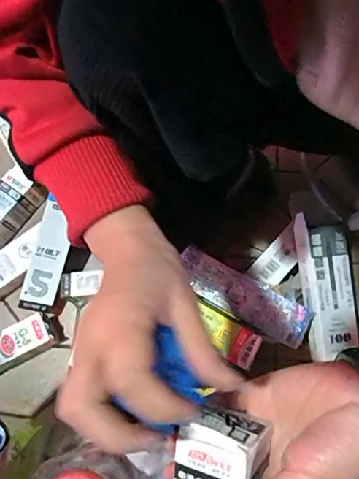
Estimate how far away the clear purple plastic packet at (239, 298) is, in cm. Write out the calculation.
Edges: (181, 259), (306, 333)
Physical span ≈ 19.6 cm
Span in pixels = √((306 - 181)² + (333 - 259)²) = 145 px
Focal length ≈ 450 px
Distance from the camera = focal length × physical span / span in pixels = 450 × 19.6 / 145 = 60.8 cm
